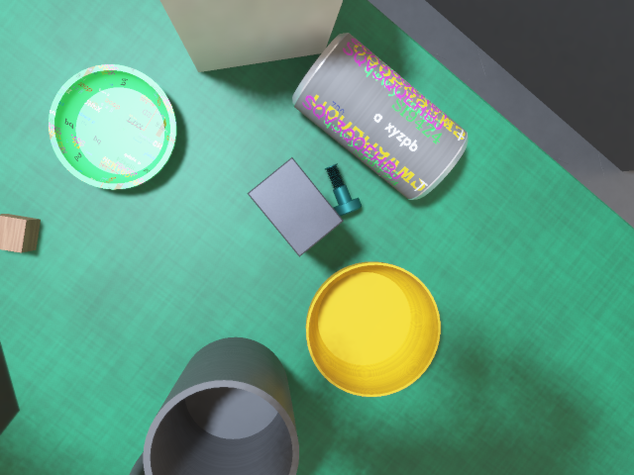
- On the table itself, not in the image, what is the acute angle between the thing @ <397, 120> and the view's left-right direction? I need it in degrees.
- Approximately 38°.
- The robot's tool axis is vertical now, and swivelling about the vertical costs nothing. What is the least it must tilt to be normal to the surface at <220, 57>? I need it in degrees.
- Approximately 90°.
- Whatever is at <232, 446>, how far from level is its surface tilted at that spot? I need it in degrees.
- Approximately 88°.
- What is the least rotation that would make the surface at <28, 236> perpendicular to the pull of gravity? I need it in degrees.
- Approximately 88°.
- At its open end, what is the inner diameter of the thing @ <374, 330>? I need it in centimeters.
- Approximately 10 centimetres.
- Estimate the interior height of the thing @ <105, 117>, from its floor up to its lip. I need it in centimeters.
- Approximately 2 centimetres.
